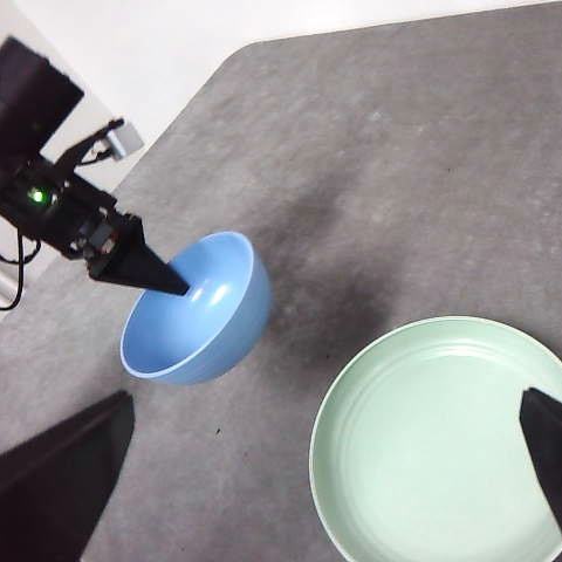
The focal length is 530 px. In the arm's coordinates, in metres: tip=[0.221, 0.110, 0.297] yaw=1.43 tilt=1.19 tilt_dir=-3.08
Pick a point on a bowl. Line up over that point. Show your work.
Bowl: pixel (180, 340)
Spot straight below the gripper: below the image
Gap right in the image ≈ -0.231 m
Gap up in the image ≈ 0.219 m
Image right, in the arm's axes = (cos(yaw), sin(yaw)) = (cos(1.43), sin(1.43)) = (0.140, 0.990)
Image up, in the arm's axes = (-sin(yaw), cos(yaw)) = (-0.990, 0.140)
Move = gap right × image right + gap up × image up = -0.231 × (0.140, 0.990) + 0.219 × (-0.990, 0.140) = (-0.249, -0.198) m
New position = tip + move = (0.221, 0.110) + (-0.249, -0.198) = (-0.028, -0.088) m
Length of the move = √((-0.249)² + (-0.198)²) = 0.318 m
Lined up to begin with (within 0.02 m)? 0.318 ≥ 0.02, so no
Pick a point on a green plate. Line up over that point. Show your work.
Green plate: pixel (423, 474)
Spot straight below the gripper: below the image
Gap right in the image ≈ -0.055 m
Gap up in the image ≈ 0.099 m
Image right, in the arm's axes = (cos(yaw), sin(yaw)) = (cos(1.43), sin(1.43)) = (0.140, 0.990)
Image up, in the arm's axes = (-sin(yaw), cos(yaw)) = (-0.990, 0.140)
Move = gap right × image right + gap up × image up = -0.055 × (0.140, 0.990) + 0.099 × (-0.990, 0.140) = (-0.106, -0.041) m
New position = tip + move = (0.221, 0.110) + (-0.106, -0.041) = (0.115, 0.069) m
Length of the move = √((-0.106)² + (-0.041)²) = 0.114 m
Lined up to begin with (within 0.02 m)? 0.114 ≥ 0.02, so no
